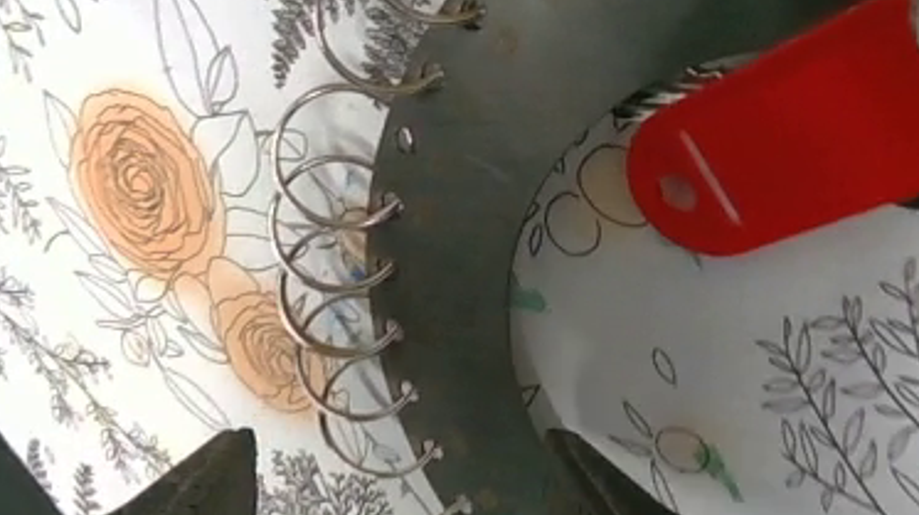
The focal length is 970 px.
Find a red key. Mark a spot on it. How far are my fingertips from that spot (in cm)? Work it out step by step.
Where the fingertips would meet: pixel (395, 450), depth ≈ 14.9 cm
Red key: pixel (838, 124), depth ≈ 10.9 cm
Forward = object depth − fingertip depth = 10.9 − 14.9 = -4.0 cm
Right of the fingertips ≈ 5.0 cm
Down from the fingertips ≈ -4.2 cm
Total distance = √(forward² + right² + down²) = √((-4.0)² + 5.0² + (-4.2)²) = 7.7 cm
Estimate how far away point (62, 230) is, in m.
0.211
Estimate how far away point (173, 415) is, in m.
0.219
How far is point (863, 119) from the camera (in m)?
0.107
